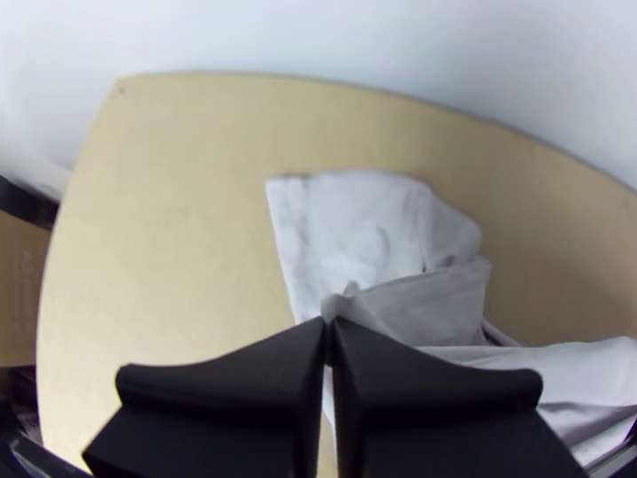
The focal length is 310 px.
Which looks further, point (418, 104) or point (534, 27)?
point (418, 104)

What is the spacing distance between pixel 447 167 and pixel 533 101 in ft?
0.610

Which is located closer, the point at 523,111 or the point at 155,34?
the point at 155,34

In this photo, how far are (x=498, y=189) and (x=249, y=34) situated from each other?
0.354 m

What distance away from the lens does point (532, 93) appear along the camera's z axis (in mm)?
305

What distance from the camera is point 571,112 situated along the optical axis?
30.9cm

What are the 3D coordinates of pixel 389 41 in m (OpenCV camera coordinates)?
(0.078, -0.224, 0.286)

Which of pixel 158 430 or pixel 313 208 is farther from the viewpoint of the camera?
pixel 313 208

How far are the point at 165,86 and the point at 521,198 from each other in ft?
1.614

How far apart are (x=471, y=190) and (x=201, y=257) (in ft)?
1.002

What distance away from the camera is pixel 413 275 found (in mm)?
269

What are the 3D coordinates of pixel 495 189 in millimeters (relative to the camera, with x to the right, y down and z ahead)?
(219, -62, 331)

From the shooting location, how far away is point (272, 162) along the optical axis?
0.313 meters

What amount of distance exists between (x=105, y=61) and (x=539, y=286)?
65.4 cm

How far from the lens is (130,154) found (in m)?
0.304

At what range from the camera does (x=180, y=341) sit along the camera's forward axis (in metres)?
0.258

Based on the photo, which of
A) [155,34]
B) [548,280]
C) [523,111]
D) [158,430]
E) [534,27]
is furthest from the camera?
[523,111]

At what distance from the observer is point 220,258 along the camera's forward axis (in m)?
0.282

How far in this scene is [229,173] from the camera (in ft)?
1.004

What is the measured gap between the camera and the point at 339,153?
0.322 metres

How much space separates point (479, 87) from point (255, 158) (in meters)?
0.301

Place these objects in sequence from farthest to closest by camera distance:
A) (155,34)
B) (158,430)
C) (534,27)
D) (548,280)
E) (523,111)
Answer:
(523,111)
(548,280)
(155,34)
(534,27)
(158,430)

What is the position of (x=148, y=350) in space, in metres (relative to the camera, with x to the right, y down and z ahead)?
(-0.168, 0.109, 0.252)
